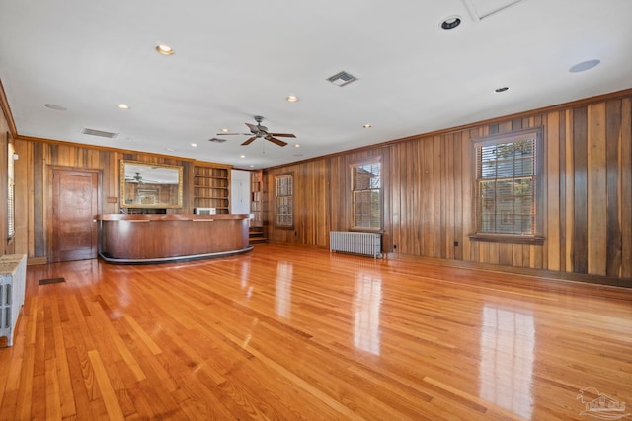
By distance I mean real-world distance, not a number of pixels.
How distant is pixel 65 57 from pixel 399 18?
347cm

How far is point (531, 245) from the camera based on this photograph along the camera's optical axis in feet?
16.4

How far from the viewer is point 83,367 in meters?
2.08

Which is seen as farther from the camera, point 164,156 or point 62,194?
point 164,156

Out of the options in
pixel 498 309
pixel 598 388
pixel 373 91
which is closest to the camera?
pixel 598 388

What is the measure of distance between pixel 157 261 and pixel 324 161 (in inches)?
201

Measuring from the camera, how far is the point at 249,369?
2.04 meters

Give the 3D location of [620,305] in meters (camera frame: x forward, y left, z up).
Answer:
(3.47, -3.61, -1.12)

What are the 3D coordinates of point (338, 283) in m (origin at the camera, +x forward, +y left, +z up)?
(4.54, -0.34, -1.13)

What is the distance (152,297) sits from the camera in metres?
3.77

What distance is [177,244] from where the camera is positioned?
634 cm

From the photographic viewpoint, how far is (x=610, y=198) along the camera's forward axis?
432cm

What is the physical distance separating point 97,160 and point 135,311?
583 centimetres

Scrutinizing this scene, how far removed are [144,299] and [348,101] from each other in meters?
3.92

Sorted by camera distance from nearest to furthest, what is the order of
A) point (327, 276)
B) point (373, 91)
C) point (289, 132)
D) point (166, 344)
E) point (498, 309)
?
1. point (166, 344)
2. point (498, 309)
3. point (373, 91)
4. point (327, 276)
5. point (289, 132)

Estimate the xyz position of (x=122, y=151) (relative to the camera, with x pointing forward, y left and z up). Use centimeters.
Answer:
(764, 503, 155)

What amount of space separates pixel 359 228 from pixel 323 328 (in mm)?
5149

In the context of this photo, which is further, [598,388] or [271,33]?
[271,33]

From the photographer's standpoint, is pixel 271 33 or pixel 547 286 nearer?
pixel 271 33

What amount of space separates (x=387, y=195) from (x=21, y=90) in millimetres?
6609

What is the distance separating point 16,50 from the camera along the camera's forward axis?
2996 mm

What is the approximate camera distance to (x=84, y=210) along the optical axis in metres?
7.11

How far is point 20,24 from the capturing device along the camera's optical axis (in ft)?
8.52
